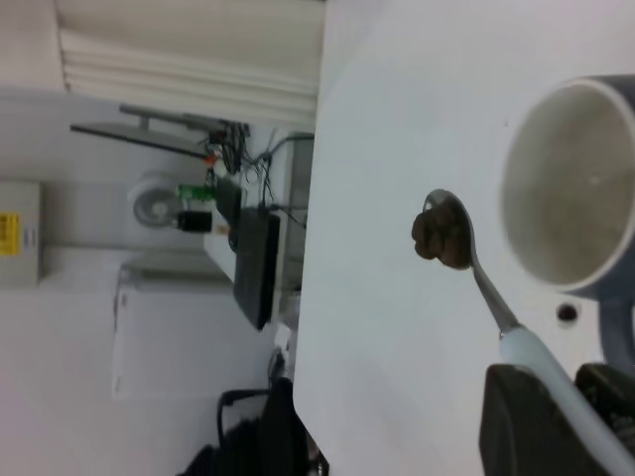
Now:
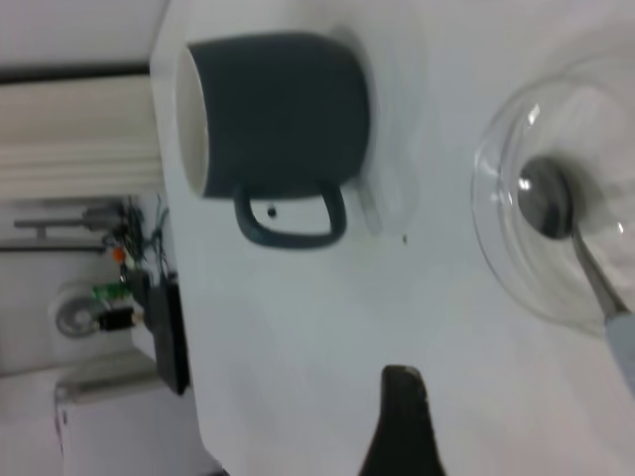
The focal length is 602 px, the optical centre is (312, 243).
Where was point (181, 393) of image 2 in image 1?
[260, 327]
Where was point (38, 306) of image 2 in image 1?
[119, 188]
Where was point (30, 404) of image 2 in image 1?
[94, 278]
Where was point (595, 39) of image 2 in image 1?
out of view
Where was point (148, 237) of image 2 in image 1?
[252, 156]
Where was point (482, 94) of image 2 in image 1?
out of view
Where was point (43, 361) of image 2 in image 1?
[113, 241]
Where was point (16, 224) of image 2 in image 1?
[121, 108]
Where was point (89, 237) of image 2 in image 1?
[188, 137]
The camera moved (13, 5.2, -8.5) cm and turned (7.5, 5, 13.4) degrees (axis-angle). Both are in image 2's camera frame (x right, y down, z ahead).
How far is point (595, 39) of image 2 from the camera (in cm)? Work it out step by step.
Same point in image 1: out of view, so can't triangulate
Depth by eye ≈ 18.7 cm
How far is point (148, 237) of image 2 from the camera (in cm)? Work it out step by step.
Same point in image 1: (252, 156)
Lens distortion: small
Corrected for the turn = (252, 156) rotated by (-7.5, -5, -13.4) degrees = (190, 257)
Parallax in x = 190 - 148 = 42 px
Pixels from centre = 190 - 312 = -122 px
Depth = (focal length · move right - pixels from centre · move ahead) / parallax = (602 · 13 - (-122) · (-8.5)) / 42 = (7826 - 1037) / 42 = 6789 / 42 = 161.6 cm
